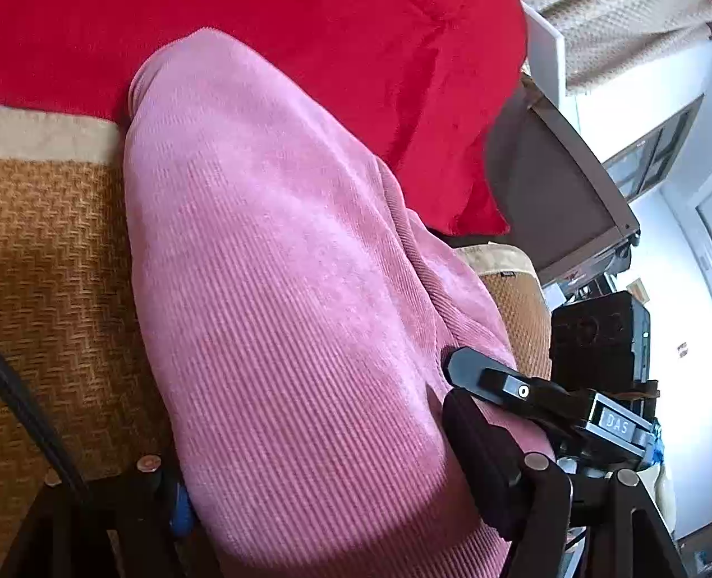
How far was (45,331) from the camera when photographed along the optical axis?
103 millimetres

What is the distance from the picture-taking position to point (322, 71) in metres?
0.305

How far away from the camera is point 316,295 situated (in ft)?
0.273

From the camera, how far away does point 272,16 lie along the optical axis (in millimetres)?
240

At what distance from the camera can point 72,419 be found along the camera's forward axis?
3.82 inches

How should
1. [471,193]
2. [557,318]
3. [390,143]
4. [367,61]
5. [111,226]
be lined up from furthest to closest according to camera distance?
[471,193] → [390,143] → [367,61] → [557,318] → [111,226]

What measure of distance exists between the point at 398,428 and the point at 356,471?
14 millimetres

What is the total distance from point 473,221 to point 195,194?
0.616 metres

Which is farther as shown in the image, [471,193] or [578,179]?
[578,179]

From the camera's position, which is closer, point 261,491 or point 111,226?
point 261,491

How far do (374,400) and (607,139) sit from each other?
2504 millimetres

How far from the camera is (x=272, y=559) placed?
53 millimetres

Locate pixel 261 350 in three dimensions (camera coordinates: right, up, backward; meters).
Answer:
(-0.021, -0.013, -0.072)

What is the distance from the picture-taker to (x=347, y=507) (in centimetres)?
6.0

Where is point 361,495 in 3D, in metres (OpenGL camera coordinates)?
(0.001, -0.042, -0.062)

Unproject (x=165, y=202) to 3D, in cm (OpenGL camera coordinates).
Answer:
(-5.6, 2.6, -8.8)

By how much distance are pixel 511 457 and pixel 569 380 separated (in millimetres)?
158

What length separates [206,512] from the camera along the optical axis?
59 mm

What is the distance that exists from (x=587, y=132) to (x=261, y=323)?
2242mm

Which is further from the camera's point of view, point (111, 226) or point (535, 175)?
point (535, 175)

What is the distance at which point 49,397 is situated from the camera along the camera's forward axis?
93 mm

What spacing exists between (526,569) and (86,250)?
201 mm

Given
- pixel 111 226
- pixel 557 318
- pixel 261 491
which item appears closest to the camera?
pixel 261 491
